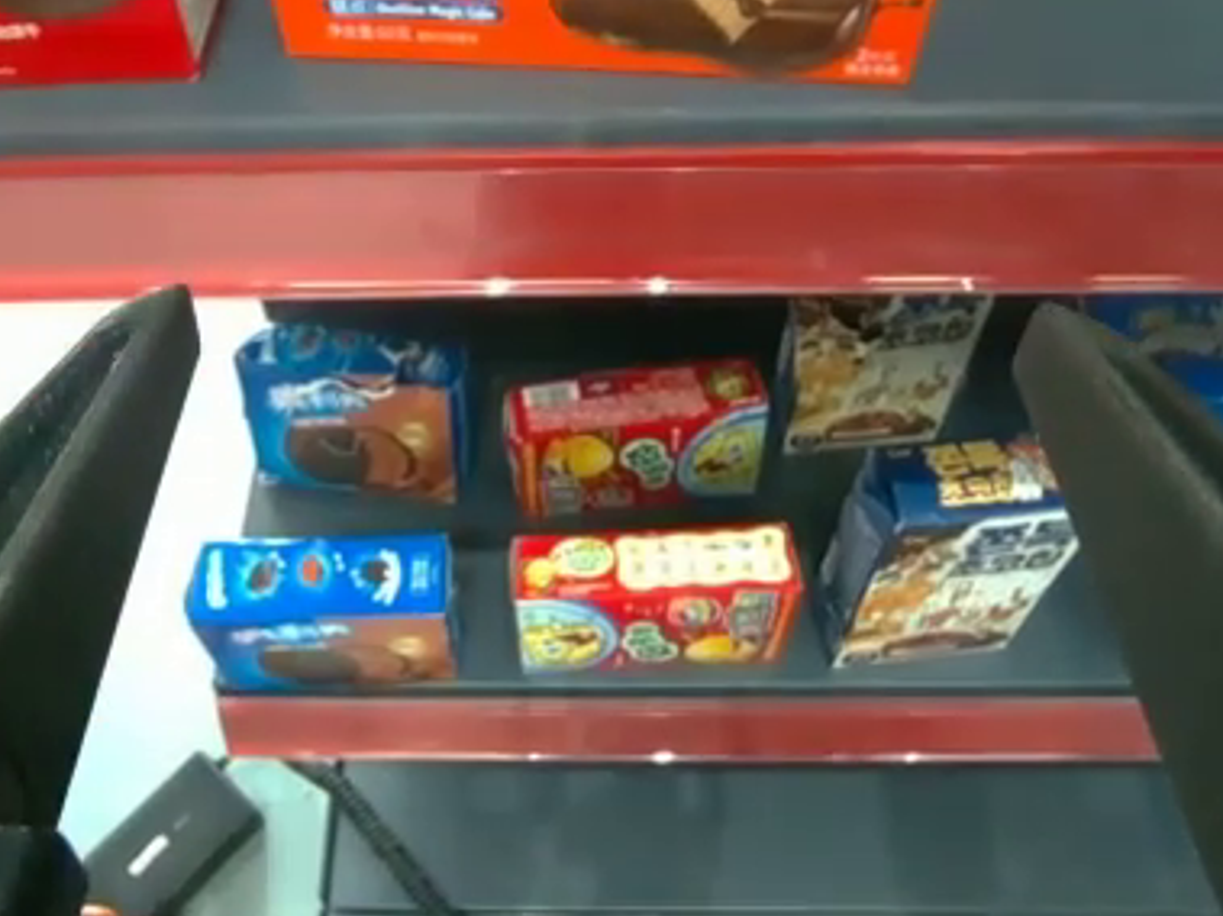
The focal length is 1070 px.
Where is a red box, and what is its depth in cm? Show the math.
Position in the image: (627, 433)
Edges: (509, 449), (766, 425)
Apparent size = √((766 − 509)² + (449 − 425)²) = 258 px
Real size ≈ 14.6 cm
Distance = focal length × real size ÷ apparent size = 1070 × 14.6 ÷ 258 = 60.6 cm
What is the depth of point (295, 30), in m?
0.291
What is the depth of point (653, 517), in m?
0.645
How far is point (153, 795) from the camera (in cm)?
107.6
